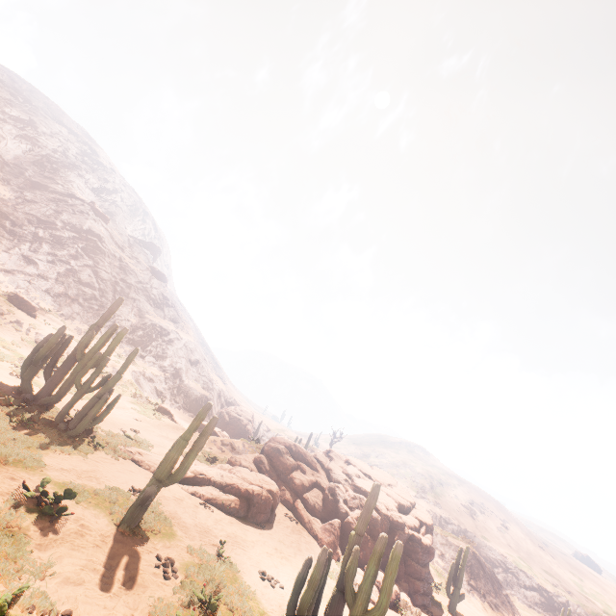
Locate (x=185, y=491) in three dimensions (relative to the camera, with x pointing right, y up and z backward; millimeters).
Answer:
(-5068, -7572, -12719)

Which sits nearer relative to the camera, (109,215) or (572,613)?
(572,613)

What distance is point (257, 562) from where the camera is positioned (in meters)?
10.1

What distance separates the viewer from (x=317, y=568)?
6.48m

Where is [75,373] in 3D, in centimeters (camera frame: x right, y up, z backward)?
(-1028, -291, -1362)

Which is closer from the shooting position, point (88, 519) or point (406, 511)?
point (88, 519)

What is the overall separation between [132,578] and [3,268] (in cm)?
4121

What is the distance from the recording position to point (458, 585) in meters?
18.2

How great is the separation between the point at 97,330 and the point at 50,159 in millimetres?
68188

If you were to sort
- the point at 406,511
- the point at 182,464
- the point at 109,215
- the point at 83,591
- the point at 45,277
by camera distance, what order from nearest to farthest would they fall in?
1. the point at 83,591
2. the point at 182,464
3. the point at 406,511
4. the point at 45,277
5. the point at 109,215

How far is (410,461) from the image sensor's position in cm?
7125

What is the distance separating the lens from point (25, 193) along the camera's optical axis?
47.6 m

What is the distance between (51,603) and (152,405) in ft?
77.7

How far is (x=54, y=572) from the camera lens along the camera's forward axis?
17.6 ft

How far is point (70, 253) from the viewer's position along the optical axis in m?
43.0

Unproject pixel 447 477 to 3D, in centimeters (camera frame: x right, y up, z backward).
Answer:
(3138, -3833, -6950)

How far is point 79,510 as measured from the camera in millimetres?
7418

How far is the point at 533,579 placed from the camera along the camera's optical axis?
44281mm

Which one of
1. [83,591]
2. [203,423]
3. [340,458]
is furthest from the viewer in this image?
[203,423]

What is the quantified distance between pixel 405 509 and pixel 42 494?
64.3 ft

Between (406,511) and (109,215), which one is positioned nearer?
(406,511)

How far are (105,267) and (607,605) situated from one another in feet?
312

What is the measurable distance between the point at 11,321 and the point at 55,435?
1769cm
